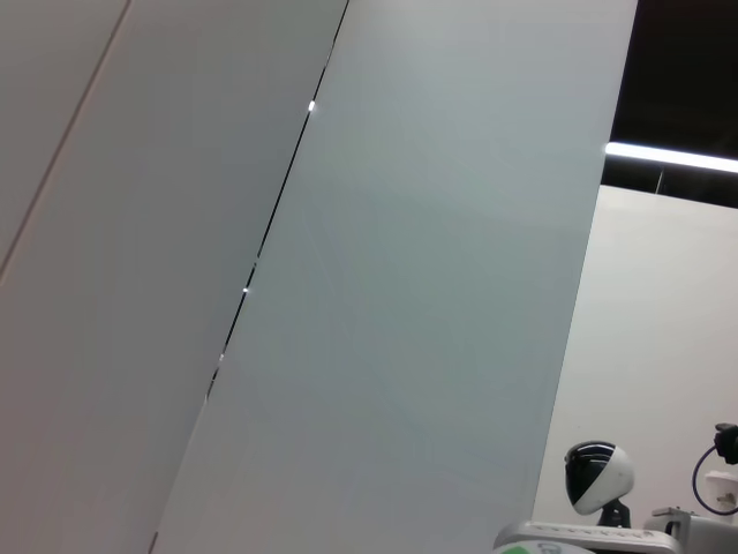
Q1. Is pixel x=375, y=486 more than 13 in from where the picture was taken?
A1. yes

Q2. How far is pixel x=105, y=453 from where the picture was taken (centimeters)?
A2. 65.9 cm

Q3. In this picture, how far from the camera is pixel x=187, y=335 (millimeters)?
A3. 756 mm

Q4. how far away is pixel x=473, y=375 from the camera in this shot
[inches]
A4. 32.2 in

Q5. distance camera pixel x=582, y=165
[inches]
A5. 34.7 in

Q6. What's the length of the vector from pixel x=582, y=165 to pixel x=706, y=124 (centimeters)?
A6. 356.1 cm

